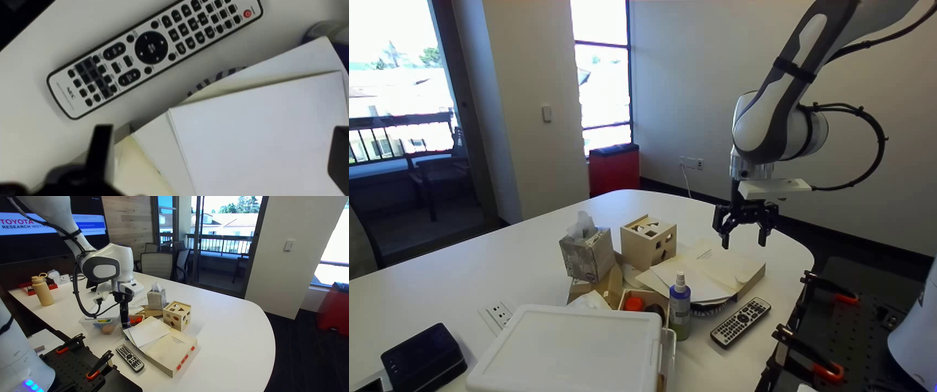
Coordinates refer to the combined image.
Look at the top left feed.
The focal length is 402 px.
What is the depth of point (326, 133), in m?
0.344
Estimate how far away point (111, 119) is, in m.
0.397
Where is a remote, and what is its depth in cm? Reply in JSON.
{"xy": [154, 43], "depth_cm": 37.6}
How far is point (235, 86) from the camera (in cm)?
33.8
